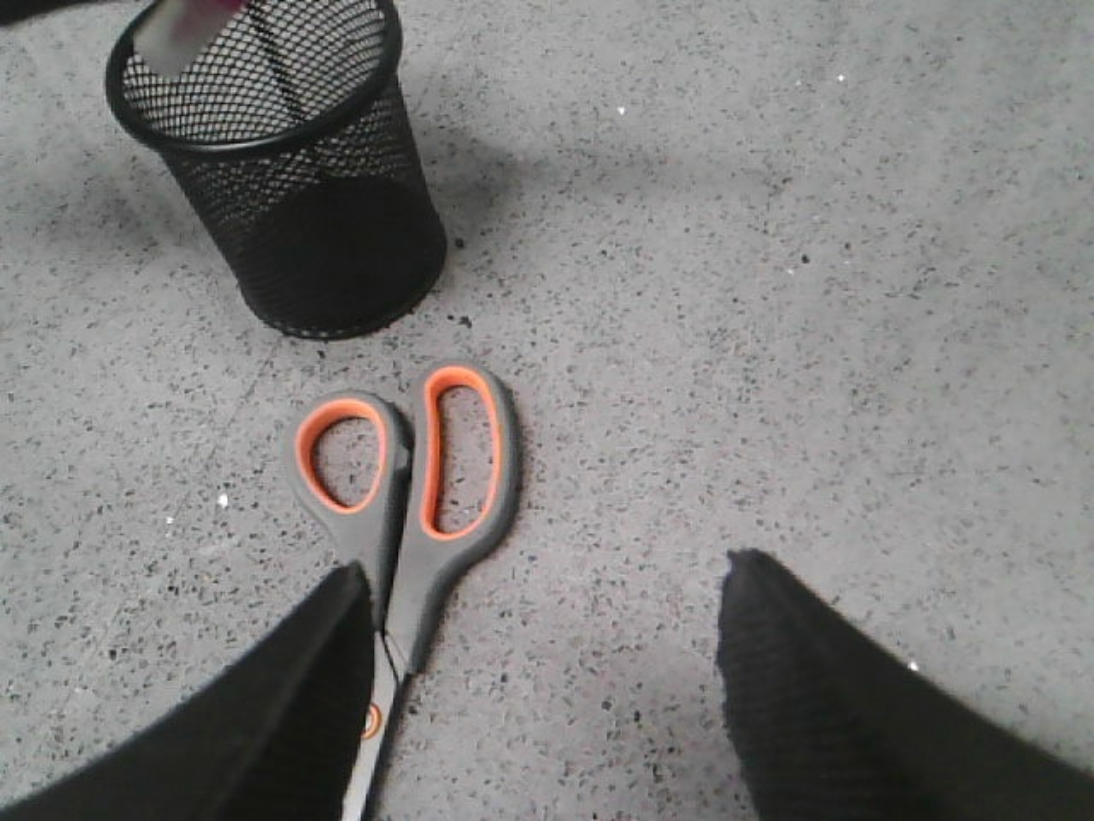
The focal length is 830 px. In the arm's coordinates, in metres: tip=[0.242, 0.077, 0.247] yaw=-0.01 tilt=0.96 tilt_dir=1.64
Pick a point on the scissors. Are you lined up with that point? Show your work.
Scissors: pixel (412, 560)
Where the gripper would land if lowered vertically: (618, 786)
Error right in the image ~ -0.058 m
Error up in the image ~ 0.063 m
Image right, in the arm's axes = (cos(yaw), sin(yaw)) = (cos(-0.01), sin(-0.01)) = (1.000, -0.010)
Image up, in the arm's axes = (-sin(yaw), cos(yaw)) = (0.010, 1.000)
Move = error right * image right + error up * image up = -0.058 * (1.000, -0.010) + 0.063 * (0.010, 1.000) = (-0.057, 0.064) m
New position = tip + move = (0.242, 0.077) + (-0.057, 0.064) = (0.185, 0.141) m
Length of the move = sqrt((-0.057)**2 + 0.064**2) = 0.086 m
Lined up (within 0.02 m)? 0.086 >= 0.02, so no
